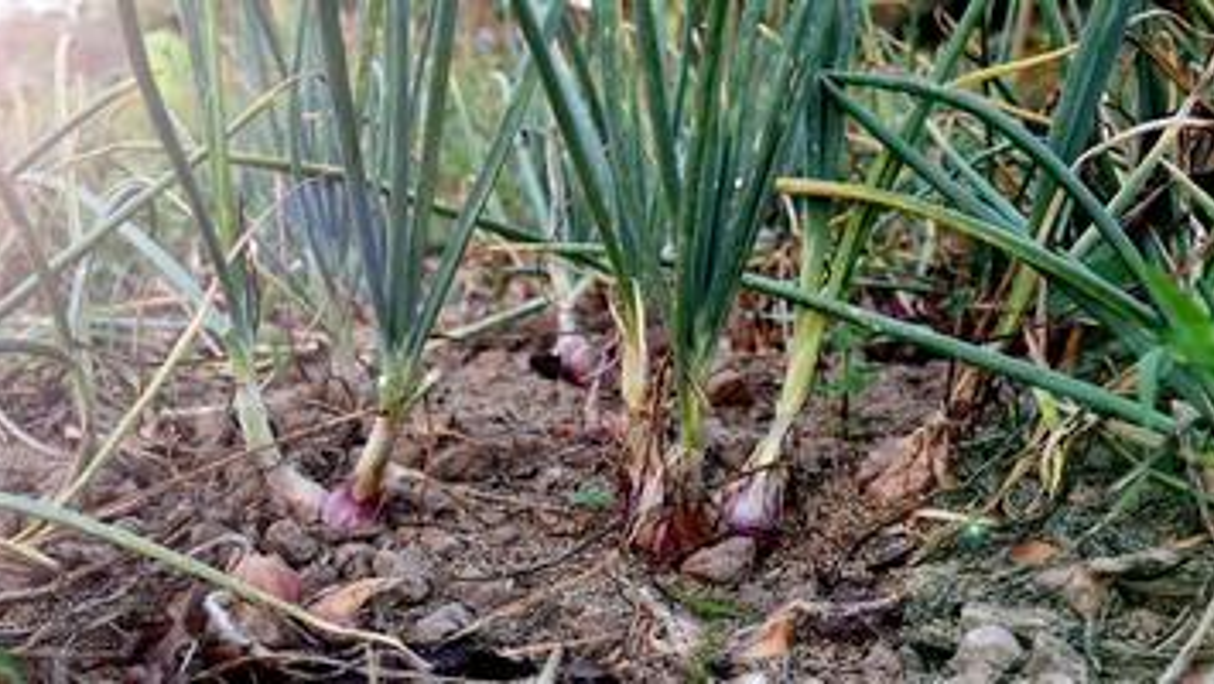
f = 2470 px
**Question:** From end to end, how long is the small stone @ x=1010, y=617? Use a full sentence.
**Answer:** End to end, the small stone @ x=1010, y=617 spans about 0.034 metres.

